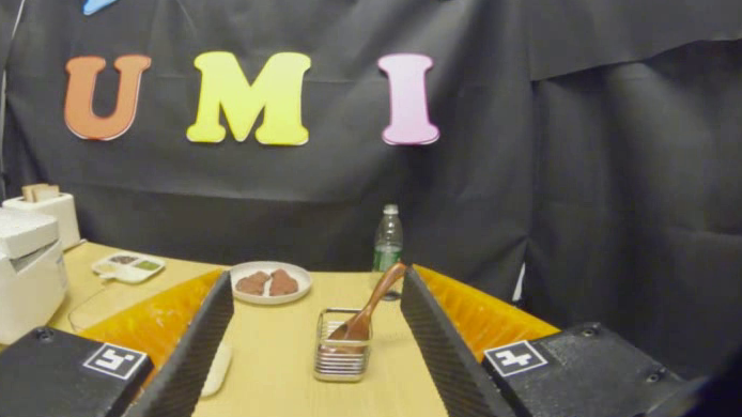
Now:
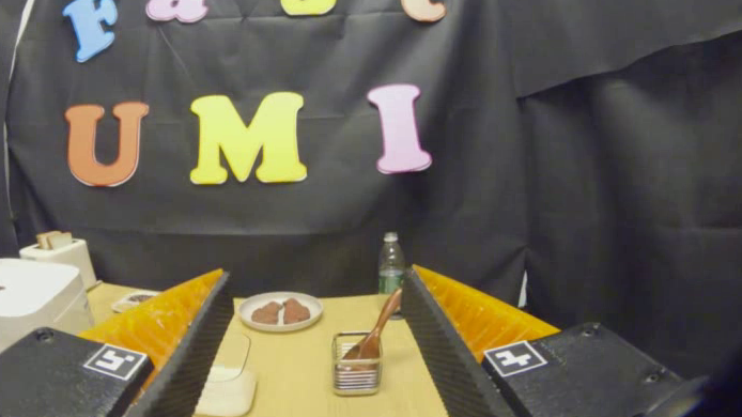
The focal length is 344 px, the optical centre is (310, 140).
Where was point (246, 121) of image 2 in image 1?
[250, 79]
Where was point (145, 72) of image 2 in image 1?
[151, 26]
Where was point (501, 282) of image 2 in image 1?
[499, 269]
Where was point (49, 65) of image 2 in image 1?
[55, 18]
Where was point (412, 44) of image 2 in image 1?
[428, 16]
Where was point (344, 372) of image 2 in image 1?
[328, 354]
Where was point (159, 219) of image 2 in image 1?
[151, 178]
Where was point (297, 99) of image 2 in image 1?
[305, 61]
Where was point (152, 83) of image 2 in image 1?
[156, 37]
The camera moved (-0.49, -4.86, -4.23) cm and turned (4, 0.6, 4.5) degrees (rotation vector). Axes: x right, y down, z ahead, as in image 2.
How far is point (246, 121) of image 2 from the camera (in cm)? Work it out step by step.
In image 1: (250, 79)
Lens distortion: too large to triangulate
Depth ≈ 103.2 cm
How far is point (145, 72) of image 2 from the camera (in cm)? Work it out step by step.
In image 1: (151, 26)
Lens distortion: too large to triangulate
Depth ≈ 101.6 cm
